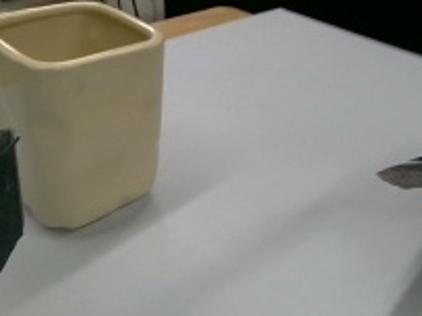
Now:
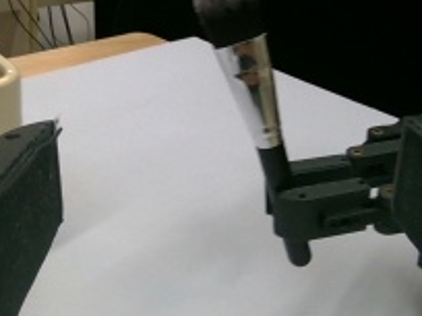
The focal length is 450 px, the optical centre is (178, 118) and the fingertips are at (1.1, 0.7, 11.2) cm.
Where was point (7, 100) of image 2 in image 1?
[155, 60]
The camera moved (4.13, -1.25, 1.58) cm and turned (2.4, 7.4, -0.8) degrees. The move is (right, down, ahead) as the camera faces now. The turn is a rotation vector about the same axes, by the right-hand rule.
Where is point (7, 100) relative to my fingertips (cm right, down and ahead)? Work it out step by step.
Match in image 1: (155, 60)
Lens distortion: small
Without the rotation = (155, 60) rotated by (-2.4, -7.4, 0.8) degrees = (97, 78)
Disparity in x = 97 - 7 = 90 px
Pixels from centre = 97 - 178 = -81 px
Depth = (focal length * move right - pixels from centre * move ahead) / disparity = (450 * 4.13 - (-81) * 1.58) / 90 = (1858.5 - (-127.98)) / 90 = 1986.48 / 90 = 22.1 cm
Right of the camera = (x - centre x) * depth / focal length = (7 - 178) * 22.1 / 450 = -8.4 cm
Down from the camera = (y - centre y) * depth / focal length = (100 - 118) * 22.1 / 450 = -0.9 cm
From the fingertips = (right, down, depth) - fingertips = (-8.4, -0.9, 22.1) - (1.1, 0.7, 11.2) = (-9.5, -1.6, 10.9) cm
Would closing now pinch that exact spot? no
